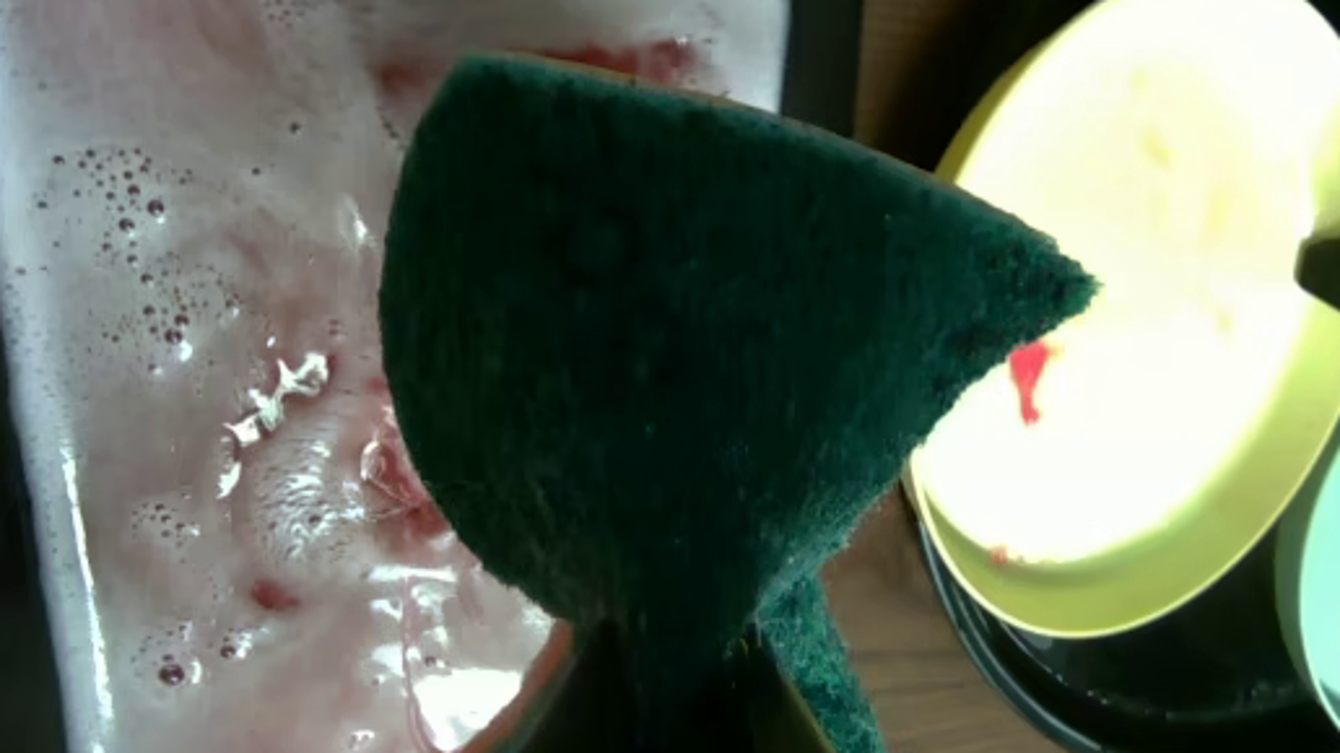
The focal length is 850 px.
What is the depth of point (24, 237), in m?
0.179
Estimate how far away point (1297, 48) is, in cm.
23.2
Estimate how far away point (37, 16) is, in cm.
17.0
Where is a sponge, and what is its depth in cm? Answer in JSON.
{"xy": [702, 305], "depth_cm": 8.4}
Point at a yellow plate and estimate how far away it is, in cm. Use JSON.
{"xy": [1175, 141], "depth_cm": 24.1}
